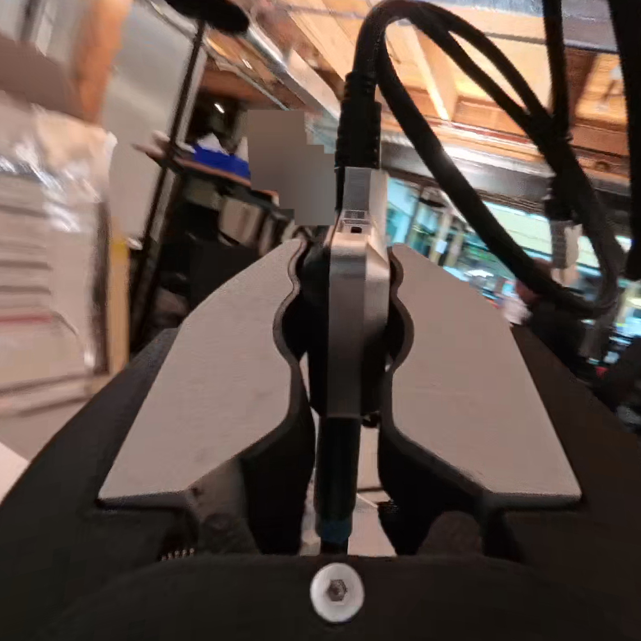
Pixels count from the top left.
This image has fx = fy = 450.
For this image, determine the depth of the surface at (305, 432). Answer in mm. Say it as you would aloud.
Answer: eighty-one millimetres
Please report the distance between the lens and the surface at (375, 520). Answer in mm. Say it as you would aloud.
Answer: six hundred forty millimetres
The surface at (342, 322) nearer to the lens than the surface at (131, 347)? (yes/no)
Answer: yes
